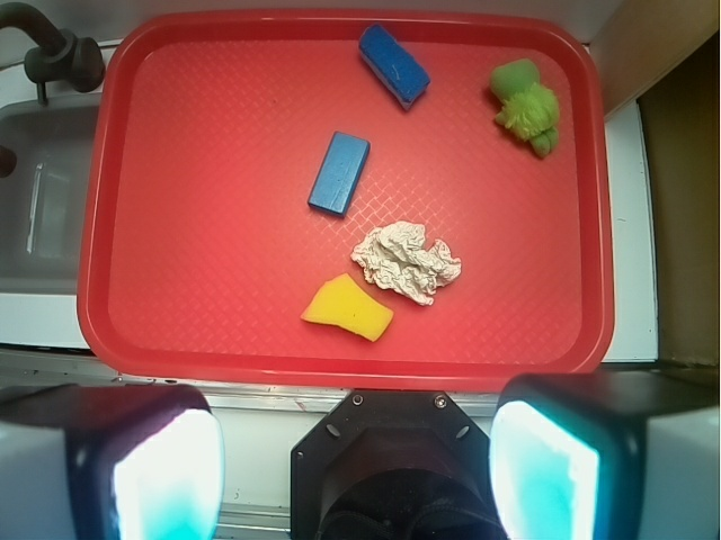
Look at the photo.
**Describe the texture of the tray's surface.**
It has a fine, raised crisscross pattern.

**From the crumpled white paper wad @ column 406, row 262, how far is the yellow wedge-shaped sponge @ column 347, row 309, in millimeters?**
That's roughly 58mm.

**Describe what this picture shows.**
A red tray next to a grey sink holds two blue blocks, a green toy, a crumpled white wad and a yellow piece, with a gripper at the bottom of the view.

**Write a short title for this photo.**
Small objects on a red tray

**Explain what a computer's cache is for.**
A cache keeps frequently used data close at hand so it can be accessed faster.

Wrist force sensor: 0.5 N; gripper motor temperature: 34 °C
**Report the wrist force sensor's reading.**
0.5 N

